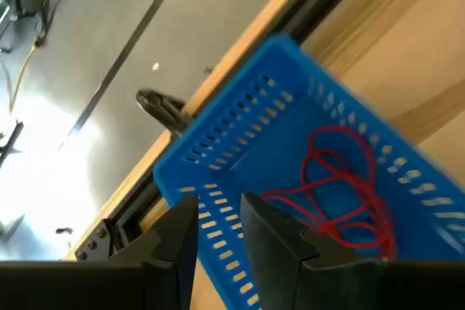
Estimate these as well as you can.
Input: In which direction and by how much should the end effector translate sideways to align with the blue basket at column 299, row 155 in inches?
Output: 2.2 inches right.
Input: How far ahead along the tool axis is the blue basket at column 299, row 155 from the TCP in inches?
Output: 3.0 inches.
